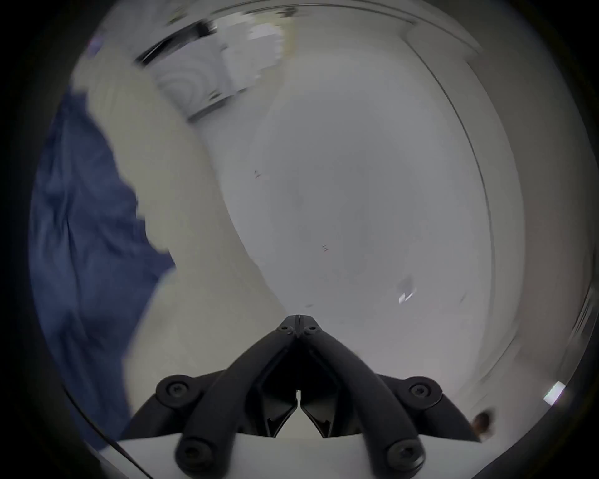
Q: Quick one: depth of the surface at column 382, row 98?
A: 105.2 cm
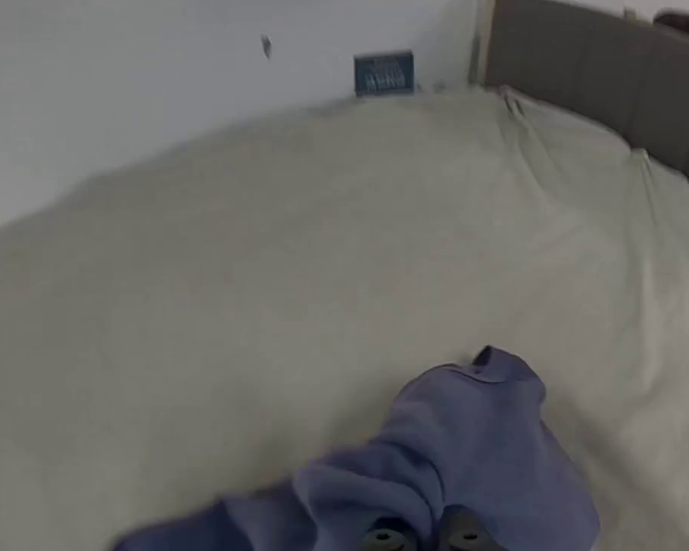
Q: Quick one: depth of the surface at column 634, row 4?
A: 130.4 cm
